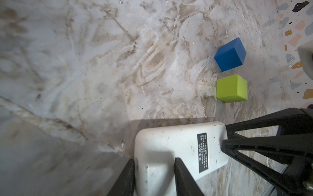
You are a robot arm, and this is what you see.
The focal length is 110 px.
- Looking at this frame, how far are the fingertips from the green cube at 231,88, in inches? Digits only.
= 5.8
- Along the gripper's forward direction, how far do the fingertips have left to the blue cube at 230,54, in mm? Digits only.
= 116
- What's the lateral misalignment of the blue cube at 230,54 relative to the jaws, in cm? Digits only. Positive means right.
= 11.7
